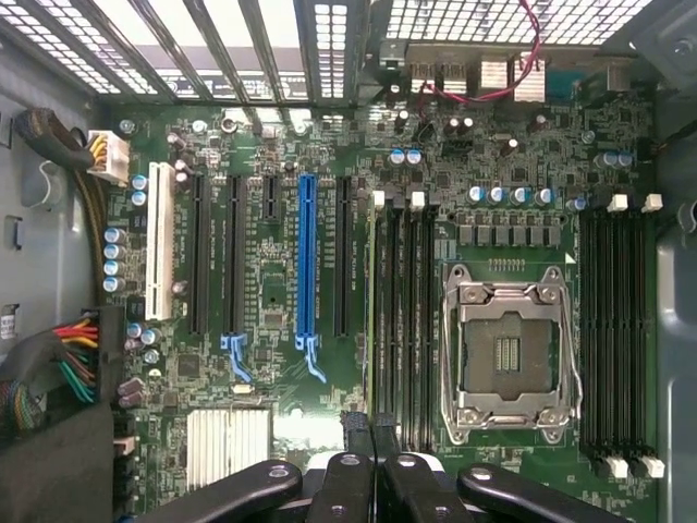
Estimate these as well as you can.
### the surface at (327, 505) or the surface at (245, 55) nearer to camera
the surface at (327, 505)

### How far off is the surface at (361, 116) from the surface at (32, 224)?
17.9 cm

### Please give distance of the surface at (533, 338) from the surface at (351, 70).
17.9 cm

